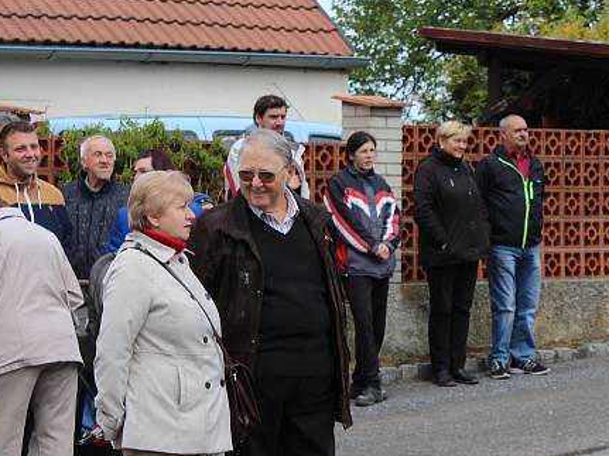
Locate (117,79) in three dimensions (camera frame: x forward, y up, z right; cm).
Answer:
(2155, 176, -221)

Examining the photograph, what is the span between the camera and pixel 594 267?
16.8 m

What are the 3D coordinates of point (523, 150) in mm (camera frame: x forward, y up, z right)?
(14755, 641, 1803)

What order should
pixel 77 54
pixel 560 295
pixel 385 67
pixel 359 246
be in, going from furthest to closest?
pixel 385 67, pixel 77 54, pixel 560 295, pixel 359 246

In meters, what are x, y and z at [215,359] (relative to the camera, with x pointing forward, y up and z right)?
(6.49, -0.47, -0.32)

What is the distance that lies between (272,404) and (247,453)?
0.69 feet

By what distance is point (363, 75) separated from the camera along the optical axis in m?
44.4

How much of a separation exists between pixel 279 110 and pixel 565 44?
31.6ft

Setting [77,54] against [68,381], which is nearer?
[68,381]

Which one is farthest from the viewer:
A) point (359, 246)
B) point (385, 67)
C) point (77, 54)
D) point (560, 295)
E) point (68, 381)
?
point (385, 67)

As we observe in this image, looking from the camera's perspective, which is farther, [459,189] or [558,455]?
[459,189]

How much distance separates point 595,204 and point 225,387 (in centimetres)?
1077

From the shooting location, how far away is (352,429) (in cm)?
1187

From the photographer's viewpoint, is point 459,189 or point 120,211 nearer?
point 120,211

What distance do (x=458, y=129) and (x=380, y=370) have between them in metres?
2.03

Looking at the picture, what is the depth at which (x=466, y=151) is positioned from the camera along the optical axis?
1559 cm

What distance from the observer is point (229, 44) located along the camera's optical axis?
2200 centimetres

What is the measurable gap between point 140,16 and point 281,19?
199 cm

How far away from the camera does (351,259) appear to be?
1331cm

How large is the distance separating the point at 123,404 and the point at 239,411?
49 centimetres

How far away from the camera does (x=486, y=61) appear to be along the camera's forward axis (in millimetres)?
22381

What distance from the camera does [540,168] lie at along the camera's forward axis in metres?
14.8

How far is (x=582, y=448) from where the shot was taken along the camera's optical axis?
10883mm
